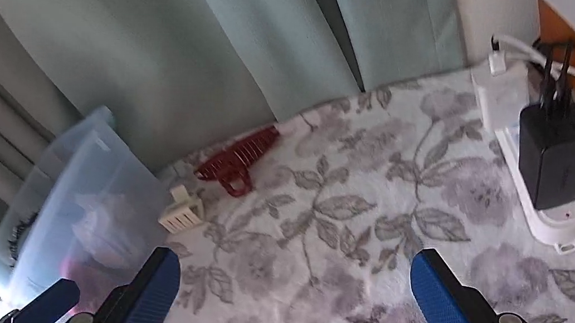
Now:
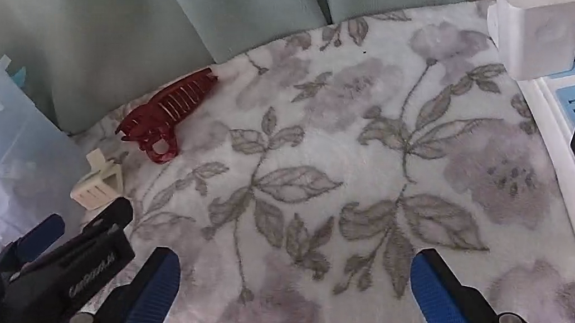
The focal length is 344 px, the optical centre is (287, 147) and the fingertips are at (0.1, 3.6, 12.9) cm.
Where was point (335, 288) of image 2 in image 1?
[373, 270]
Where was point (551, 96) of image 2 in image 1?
[511, 139]
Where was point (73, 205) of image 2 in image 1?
[158, 228]
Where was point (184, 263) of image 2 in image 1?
[263, 265]
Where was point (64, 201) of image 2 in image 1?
[150, 225]
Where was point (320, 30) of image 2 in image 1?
[356, 98]
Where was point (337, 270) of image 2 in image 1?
[374, 258]
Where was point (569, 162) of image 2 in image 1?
[520, 181]
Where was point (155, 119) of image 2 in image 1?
[232, 164]
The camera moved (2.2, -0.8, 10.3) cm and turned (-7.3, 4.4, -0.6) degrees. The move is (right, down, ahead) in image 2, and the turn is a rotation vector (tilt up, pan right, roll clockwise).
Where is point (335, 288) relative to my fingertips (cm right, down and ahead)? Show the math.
In image 1: (373, 270)
Lens distortion: small
Without the rotation = (373, 270) rotated by (7.3, -4.4, 0.6) degrees = (342, 222)
Parallax in y = 222 - 288 = -66 px
Pixels from centre = 222 - 147 = 75 px
Depth = (focal length · move down - pixels from centre · move ahead) / parallax = (344 · (-0.8) - 75 · 10.3) / (-66) = (-275.2 - 772.5) / (-66) = -1047.7 / (-66) = 15.9 cm
Right of the camera ≈ 2.4 cm
Down from the camera ≈ 7.0 cm
From the fingertips = (right, down, depth) - fingertips = (2.4, 7.0, 15.9) - (0.1, 3.6, 12.9) = (2.3, 3.4, 3.0) cm
Between the fingers? no
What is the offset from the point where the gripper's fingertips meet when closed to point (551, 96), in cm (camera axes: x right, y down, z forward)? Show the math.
In image 1: (511, 139)
Lens distortion: too large to triangulate
Depth ≈ 14.0 cm
Right of the camera ≈ 13.9 cm
Down from the camera ≈ -2.7 cm
From the fingertips = (right, down, depth) - fingertips = (13.9, -2.7, 14.0) - (0.1, 3.6, 12.9) = (13.8, -6.3, 1.1) cm
Between the fingers? no
